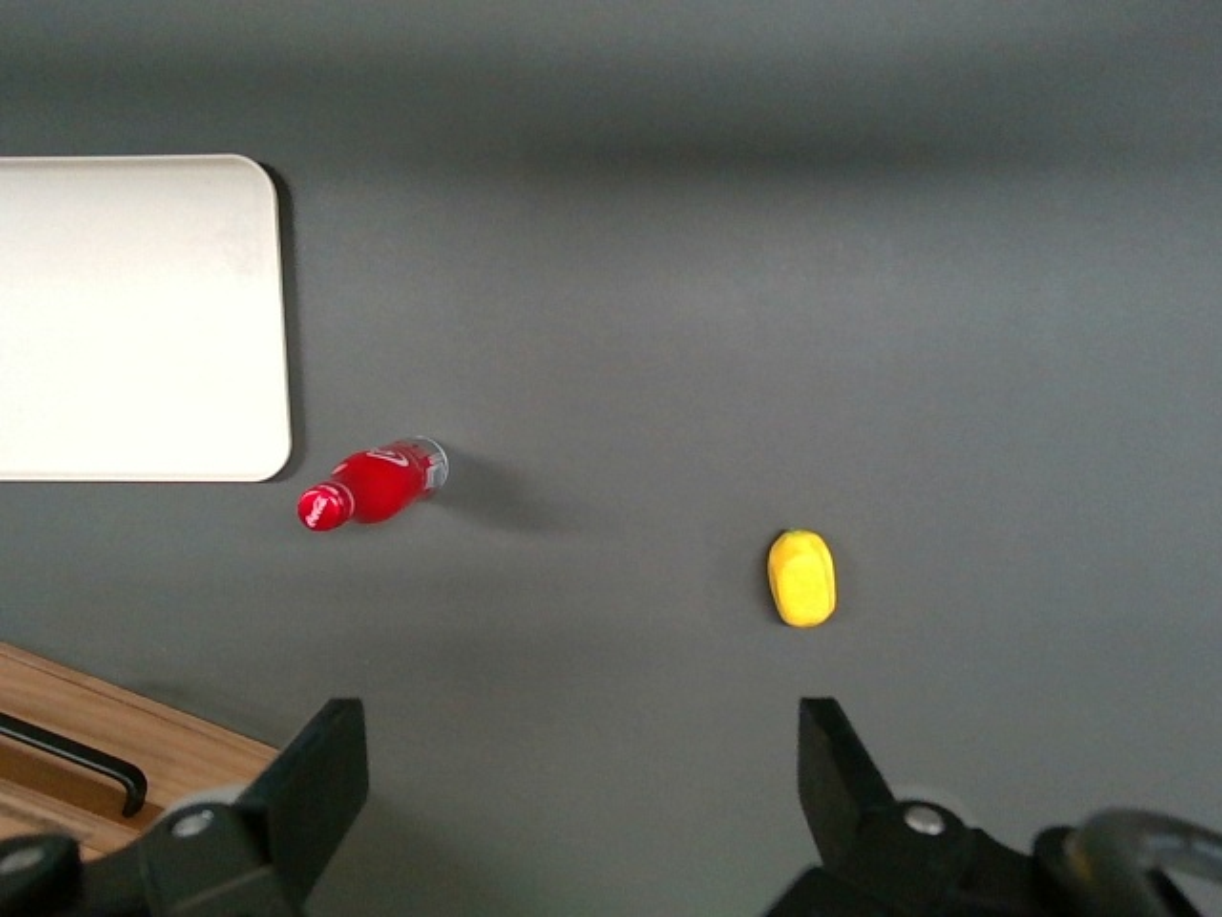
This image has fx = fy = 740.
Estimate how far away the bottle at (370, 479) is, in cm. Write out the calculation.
Actual size ≈ 5.0 cm
Edge pixels: (362, 453), (383, 521)
Size in pixels = √((383 - 362)² + (521 - 453)²) = 71 px
Depth = focal length · actual size / size in pixels = 740 · 5.0 / 71 = 52.1 cm
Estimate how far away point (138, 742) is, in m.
0.603
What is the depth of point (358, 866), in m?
0.676
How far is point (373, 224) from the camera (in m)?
0.598
